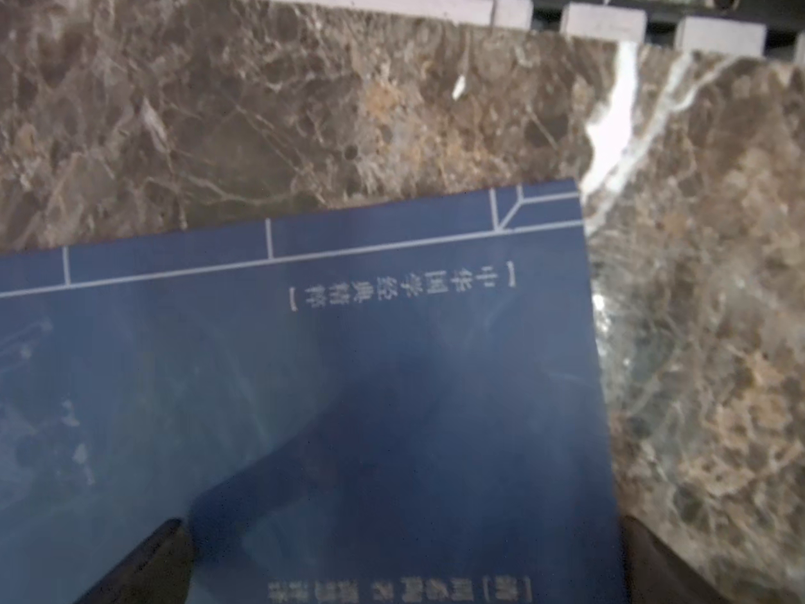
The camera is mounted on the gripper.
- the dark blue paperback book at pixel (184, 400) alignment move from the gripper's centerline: 0.05 metres left, then 0.02 metres up.
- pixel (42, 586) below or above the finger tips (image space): Below.
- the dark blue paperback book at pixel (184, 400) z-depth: 0.10 metres.
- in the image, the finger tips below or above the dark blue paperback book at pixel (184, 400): Below.
